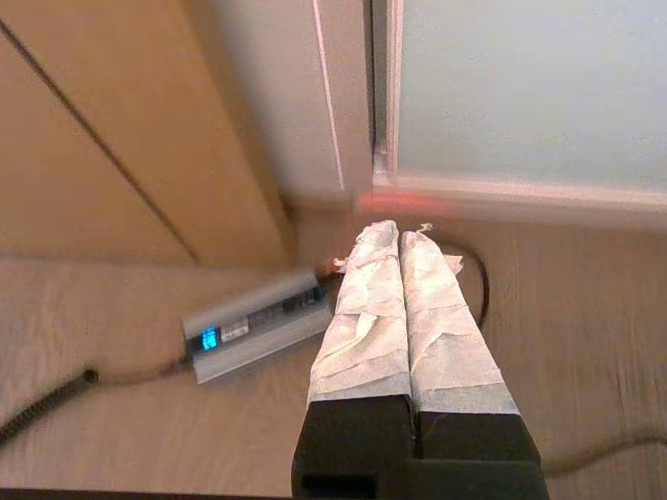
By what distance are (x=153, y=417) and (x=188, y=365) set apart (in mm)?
92

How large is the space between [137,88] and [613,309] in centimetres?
73.7

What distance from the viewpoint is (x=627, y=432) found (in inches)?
25.81

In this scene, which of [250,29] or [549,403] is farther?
[549,403]

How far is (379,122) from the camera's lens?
0.712 m

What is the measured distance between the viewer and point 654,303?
73.7cm

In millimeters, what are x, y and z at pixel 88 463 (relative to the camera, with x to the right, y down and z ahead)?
(-365, 319, 705)

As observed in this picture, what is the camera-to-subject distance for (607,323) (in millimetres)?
728

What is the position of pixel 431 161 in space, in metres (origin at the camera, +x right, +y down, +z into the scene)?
(0.155, -0.140, 0.747)

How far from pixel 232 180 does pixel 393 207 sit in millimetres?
350

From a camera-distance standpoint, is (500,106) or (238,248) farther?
(238,248)

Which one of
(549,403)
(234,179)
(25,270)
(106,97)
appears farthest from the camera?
(25,270)

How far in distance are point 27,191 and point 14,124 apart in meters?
0.152

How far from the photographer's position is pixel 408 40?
1.813 feet

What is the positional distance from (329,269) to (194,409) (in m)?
0.307

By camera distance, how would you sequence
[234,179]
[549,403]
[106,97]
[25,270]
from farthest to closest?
[25,270], [549,403], [234,179], [106,97]

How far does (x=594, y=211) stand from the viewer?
778 mm

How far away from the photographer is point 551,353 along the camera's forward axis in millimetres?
715

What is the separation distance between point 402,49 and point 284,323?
1.356 ft

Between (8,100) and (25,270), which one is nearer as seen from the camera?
(8,100)

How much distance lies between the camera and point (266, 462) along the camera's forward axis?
682 mm

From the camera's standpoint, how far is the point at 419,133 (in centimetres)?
69.0

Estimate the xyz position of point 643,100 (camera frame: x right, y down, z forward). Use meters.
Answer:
(0.388, -0.188, 0.580)
